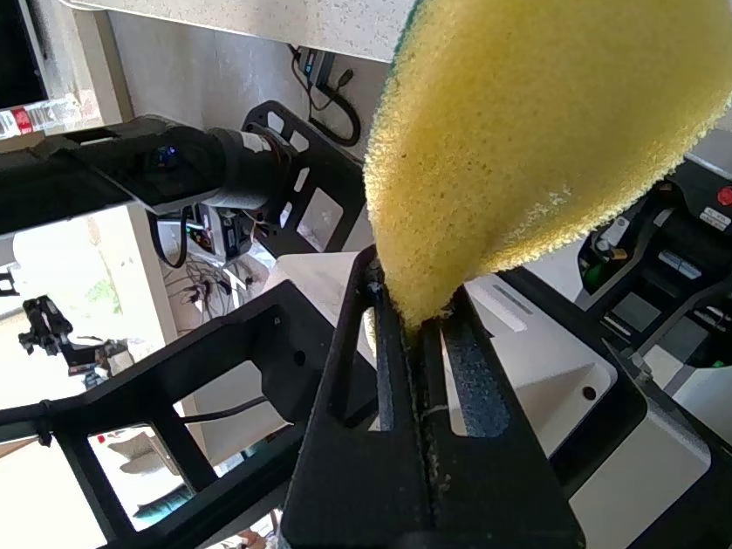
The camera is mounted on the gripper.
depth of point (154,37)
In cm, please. 274.0
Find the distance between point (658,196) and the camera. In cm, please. 100.4
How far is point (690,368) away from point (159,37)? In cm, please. 266.2
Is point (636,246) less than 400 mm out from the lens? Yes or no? No
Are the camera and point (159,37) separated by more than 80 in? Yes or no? Yes
